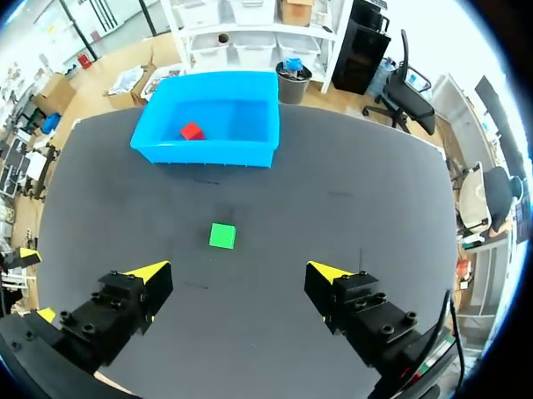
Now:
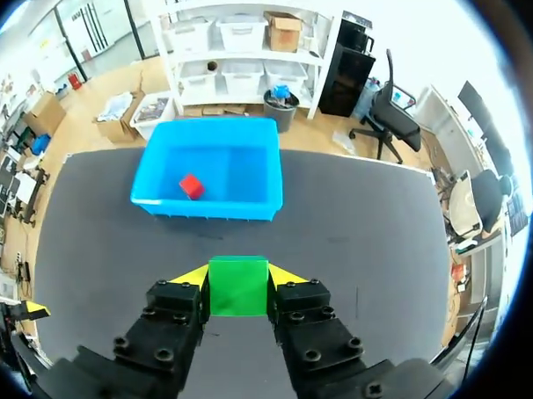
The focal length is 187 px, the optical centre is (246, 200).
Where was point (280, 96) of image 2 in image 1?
[292, 68]
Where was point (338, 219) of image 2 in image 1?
[340, 173]
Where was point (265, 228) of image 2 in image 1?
[262, 175]
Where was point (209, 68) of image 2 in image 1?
[221, 40]
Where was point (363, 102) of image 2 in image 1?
[378, 81]
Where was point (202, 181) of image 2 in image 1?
[203, 128]
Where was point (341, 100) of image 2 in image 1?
[356, 78]
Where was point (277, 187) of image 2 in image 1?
[273, 128]
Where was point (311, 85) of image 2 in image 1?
[325, 61]
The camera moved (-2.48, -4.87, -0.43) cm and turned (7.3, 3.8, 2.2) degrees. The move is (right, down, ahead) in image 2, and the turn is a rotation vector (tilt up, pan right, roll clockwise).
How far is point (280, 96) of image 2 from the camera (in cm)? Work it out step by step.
Same point in image 1: (292, 68)
Lens distortion: too large to triangulate
Depth ≈ 112.9 cm
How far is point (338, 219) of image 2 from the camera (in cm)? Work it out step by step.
Same point in image 1: (340, 173)
Lens distortion: too large to triangulate
Depth ≈ 30.4 cm
